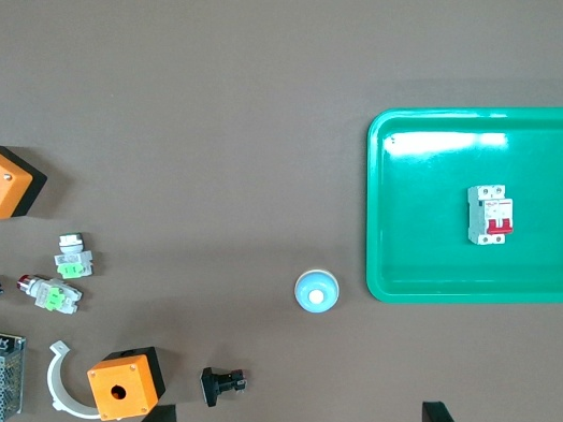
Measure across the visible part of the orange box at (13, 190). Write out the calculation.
Real size ≈ 8.8 cm
Edges: (13, 153), (13, 216)
Size in pixels = 216 - 153 = 63 px
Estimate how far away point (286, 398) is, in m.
0.646
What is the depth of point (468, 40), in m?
0.546
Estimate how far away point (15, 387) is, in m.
0.632
